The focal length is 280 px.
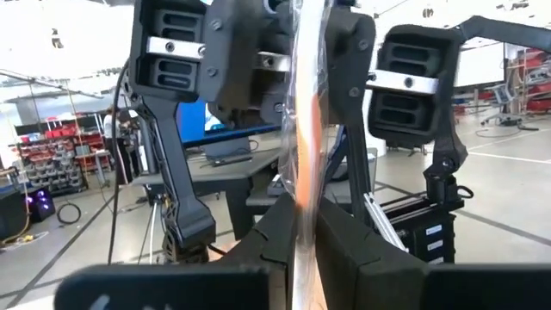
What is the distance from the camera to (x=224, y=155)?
3.727ft

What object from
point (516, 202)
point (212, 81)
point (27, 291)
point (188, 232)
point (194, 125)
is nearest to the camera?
point (212, 81)

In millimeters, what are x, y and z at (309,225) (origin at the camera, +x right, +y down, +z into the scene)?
(11, 24, 97)

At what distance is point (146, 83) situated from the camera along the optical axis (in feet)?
0.580

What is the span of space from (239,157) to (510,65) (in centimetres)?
576.1

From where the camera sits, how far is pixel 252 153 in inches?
45.40

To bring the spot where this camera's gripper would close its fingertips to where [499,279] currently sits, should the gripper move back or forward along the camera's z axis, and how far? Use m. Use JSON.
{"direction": "back", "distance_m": 0.074}

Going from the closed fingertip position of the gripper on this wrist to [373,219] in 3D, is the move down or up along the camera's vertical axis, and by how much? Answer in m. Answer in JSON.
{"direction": "down", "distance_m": 0.110}

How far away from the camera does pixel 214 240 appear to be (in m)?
0.532

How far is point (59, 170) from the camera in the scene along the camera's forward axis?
14.356 ft

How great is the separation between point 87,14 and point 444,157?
5053 millimetres

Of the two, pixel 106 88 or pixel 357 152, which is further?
pixel 106 88

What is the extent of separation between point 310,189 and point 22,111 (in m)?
5.585

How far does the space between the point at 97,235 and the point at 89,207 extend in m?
1.288

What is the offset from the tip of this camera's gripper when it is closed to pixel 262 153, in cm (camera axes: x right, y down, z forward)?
(-7.4, -3.4, 102.3)

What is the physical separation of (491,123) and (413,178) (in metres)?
3.008

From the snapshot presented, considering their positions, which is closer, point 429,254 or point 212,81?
point 212,81

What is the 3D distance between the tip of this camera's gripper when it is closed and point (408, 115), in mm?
103

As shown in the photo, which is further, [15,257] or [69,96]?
[69,96]

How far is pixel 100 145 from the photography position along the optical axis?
4.486m

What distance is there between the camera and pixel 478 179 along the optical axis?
317.8 cm

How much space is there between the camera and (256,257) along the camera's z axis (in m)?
0.061

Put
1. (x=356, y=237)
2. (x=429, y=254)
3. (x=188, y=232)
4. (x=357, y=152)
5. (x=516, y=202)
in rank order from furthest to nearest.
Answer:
(x=516, y=202) → (x=429, y=254) → (x=357, y=152) → (x=188, y=232) → (x=356, y=237)

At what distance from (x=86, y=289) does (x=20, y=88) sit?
556.0 cm

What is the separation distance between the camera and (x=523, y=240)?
198.1 cm

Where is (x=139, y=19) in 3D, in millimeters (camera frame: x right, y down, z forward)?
(-81, -81, 161)

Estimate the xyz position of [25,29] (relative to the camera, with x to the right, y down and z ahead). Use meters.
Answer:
(-3.540, -1.792, 3.876)
